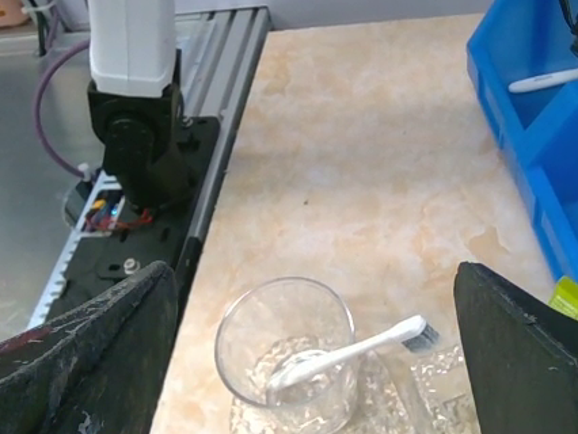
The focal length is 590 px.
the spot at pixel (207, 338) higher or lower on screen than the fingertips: lower
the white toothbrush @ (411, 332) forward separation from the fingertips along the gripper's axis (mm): 43
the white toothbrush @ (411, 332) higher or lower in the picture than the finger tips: lower
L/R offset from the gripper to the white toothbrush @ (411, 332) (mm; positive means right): 39
